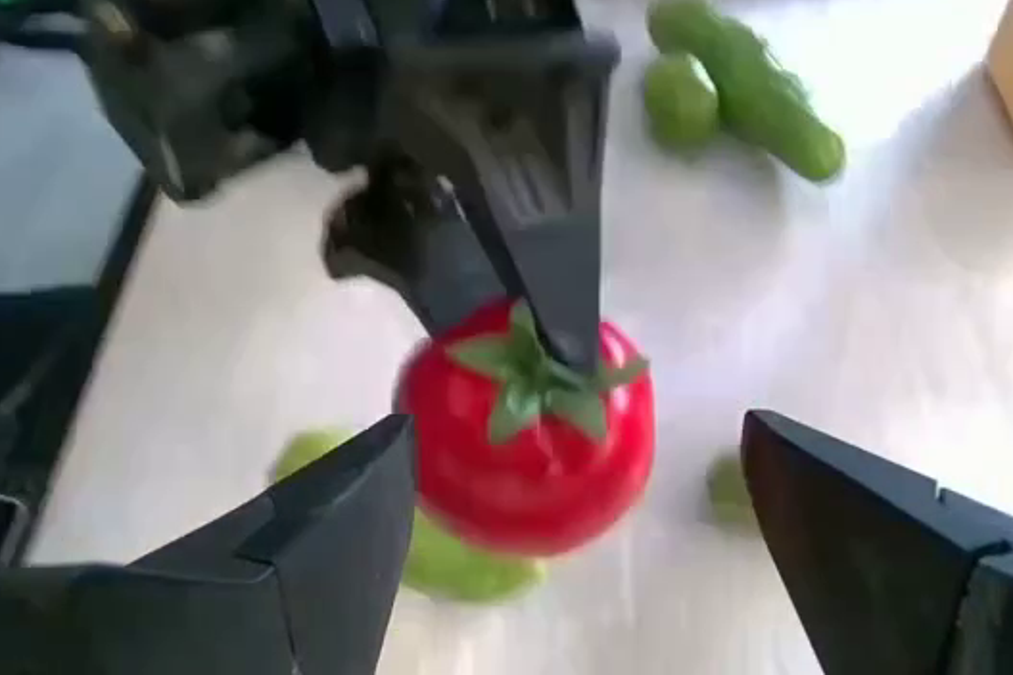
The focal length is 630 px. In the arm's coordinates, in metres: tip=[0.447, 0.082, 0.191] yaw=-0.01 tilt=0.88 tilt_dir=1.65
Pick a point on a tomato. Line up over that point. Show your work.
Tomato: pixel (526, 436)
Where the gripper would land: (596, 492)
Gap right in the picture: about -0.015 m
Gap up in the picture: about 0.012 m
Picture right, in the arm's axes = (cos(yaw), sin(yaw)) = (cos(-0.01), sin(-0.01)) = (1.000, -0.010)
Picture up, in the arm's axes = (-sin(yaw), cos(yaw)) = (0.010, 1.000)
Move = gap right * picture right + gap up * picture up = -0.015 * (1.000, -0.010) + 0.012 * (0.010, 1.000) = (-0.015, 0.012) m
Goal = tip + move = (0.447, 0.082) + (-0.015, 0.012) = (0.432, 0.094) m
Length of the move = sqrt((-0.015)^2 + 0.012^2) = 0.019 m
Lined up before the move (within 0.02 m)? 0.019 < 0.02, so yes
